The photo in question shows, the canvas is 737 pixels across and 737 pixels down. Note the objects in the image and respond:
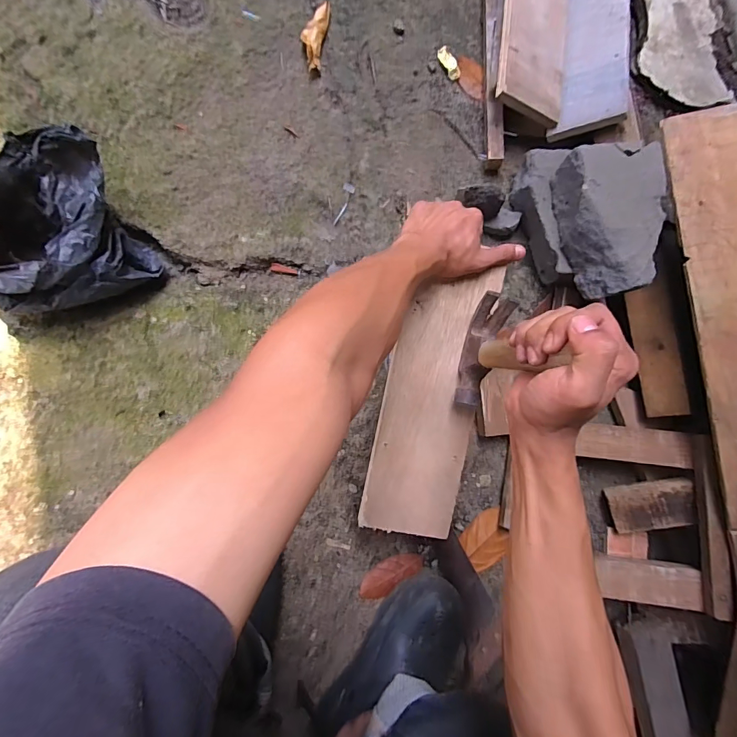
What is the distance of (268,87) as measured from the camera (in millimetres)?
631

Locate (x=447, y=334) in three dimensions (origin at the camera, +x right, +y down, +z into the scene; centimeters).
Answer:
(9.4, -4.0, 48.5)

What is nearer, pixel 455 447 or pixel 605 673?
pixel 605 673

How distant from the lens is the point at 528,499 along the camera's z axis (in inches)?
12.17

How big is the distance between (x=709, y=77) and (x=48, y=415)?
1180 millimetres

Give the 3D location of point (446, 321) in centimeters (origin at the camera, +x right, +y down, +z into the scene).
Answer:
(9.3, -5.5, 48.4)

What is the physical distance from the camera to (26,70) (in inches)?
22.95

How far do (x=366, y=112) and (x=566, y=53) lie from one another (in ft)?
1.076

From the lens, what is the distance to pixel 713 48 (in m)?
0.711

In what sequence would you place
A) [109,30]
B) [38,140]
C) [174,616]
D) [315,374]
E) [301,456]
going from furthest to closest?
[109,30], [38,140], [315,374], [301,456], [174,616]

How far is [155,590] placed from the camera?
0.448 ft

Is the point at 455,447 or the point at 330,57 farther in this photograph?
the point at 330,57

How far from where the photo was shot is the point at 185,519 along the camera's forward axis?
156mm

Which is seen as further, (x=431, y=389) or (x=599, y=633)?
(x=431, y=389)

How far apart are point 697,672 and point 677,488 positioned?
0.962ft

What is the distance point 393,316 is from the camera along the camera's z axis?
0.982 feet

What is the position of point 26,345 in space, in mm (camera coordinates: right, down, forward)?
(-463, -31, 550)

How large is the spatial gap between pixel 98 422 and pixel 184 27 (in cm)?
59.6

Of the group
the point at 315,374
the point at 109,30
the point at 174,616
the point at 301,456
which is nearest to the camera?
the point at 174,616

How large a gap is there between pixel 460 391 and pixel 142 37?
0.688 m

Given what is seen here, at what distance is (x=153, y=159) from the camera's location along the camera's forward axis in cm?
60.3

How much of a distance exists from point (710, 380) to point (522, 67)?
0.511 metres

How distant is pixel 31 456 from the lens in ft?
1.773
